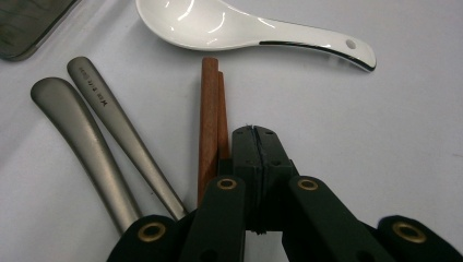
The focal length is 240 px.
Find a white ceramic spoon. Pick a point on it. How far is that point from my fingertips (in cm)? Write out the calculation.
Where the fingertips would meet: pixel (253, 144), depth ≈ 11.2 cm
White ceramic spoon: pixel (200, 24), depth ≈ 12.9 cm
Ahead = object depth − fingertip depth = 12.9 − 11.2 = 1.7 cm
Right of the fingertips ≈ -2.7 cm
Down from the fingertips ≈ -6.4 cm
Straight-line distance = √(ahead² + right² + down²) = √(1.7² + (-2.7)² + (-6.4)²) = 7.2 cm
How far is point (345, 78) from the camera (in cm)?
13.3
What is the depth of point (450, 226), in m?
0.10
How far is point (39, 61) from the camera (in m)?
0.13
